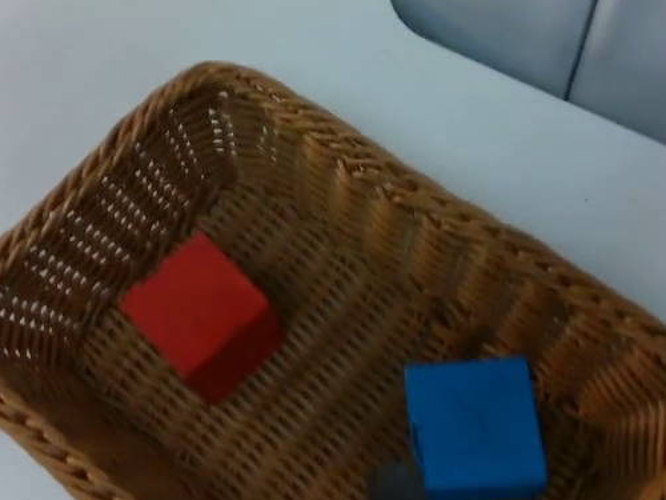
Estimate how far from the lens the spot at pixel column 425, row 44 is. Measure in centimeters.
47.0 cm

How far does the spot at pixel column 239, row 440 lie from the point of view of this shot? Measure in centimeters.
37.1 cm

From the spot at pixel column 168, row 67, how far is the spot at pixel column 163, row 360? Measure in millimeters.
183 mm

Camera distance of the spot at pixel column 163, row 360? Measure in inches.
15.4 in

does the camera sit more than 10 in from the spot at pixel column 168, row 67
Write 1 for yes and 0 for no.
1

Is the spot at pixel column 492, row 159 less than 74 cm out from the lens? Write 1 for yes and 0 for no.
1

